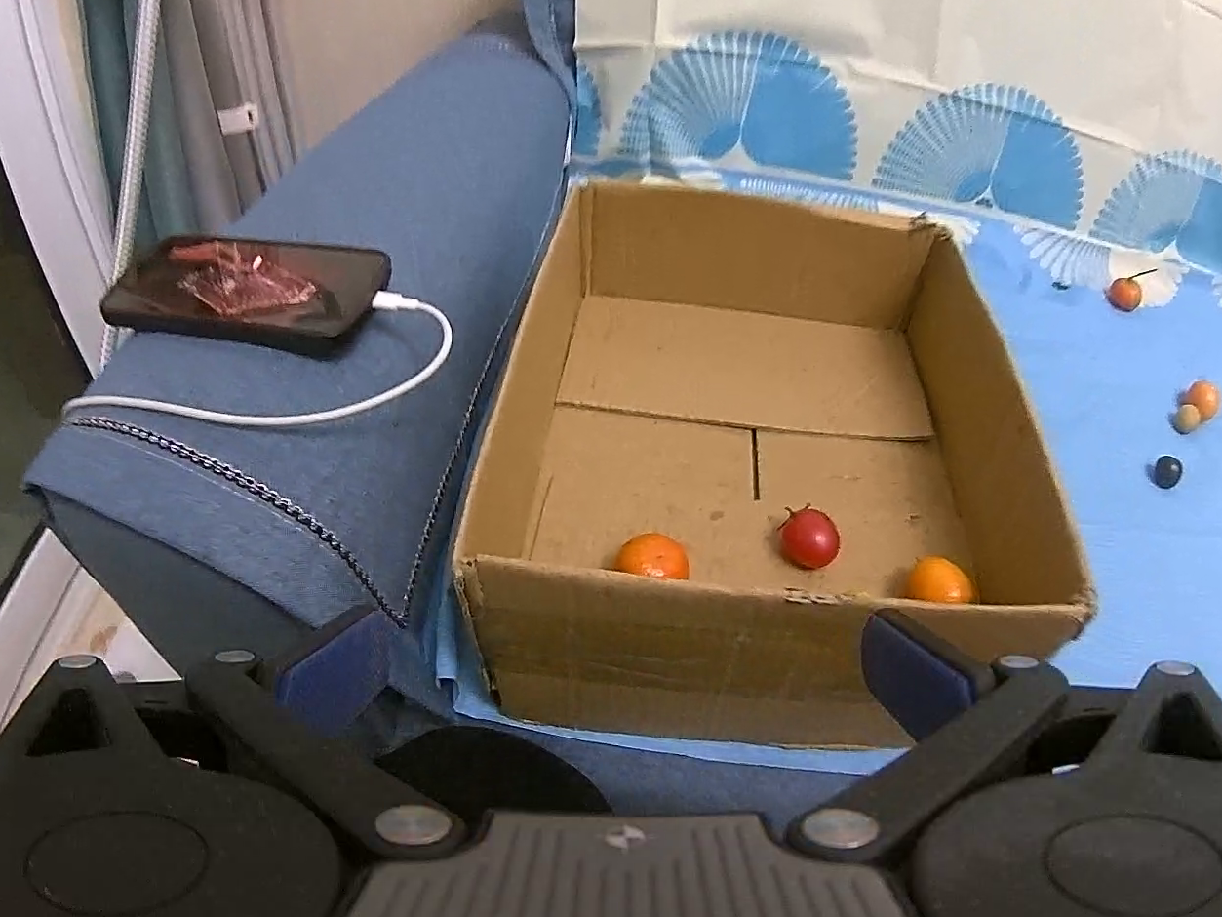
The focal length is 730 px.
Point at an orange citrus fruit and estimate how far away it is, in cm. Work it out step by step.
Position in the image: (651, 555)
Opposite edges: (620, 548), (689, 563)
Apparent size = √((689 - 620)² + (563 - 548)²) = 71 px
Real size ≈ 3.7 cm
Distance from the camera = focal length · real size / apparent size = 730 · 3.7 / 71 = 38.0 cm
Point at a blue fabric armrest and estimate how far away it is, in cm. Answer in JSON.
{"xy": [335, 490], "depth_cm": 30.1}
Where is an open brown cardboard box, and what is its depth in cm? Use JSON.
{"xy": [749, 392], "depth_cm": 50.7}
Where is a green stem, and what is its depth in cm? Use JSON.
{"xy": [800, 513], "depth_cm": 39.8}
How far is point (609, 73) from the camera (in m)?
0.705
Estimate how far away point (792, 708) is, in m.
0.327
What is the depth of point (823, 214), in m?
0.504
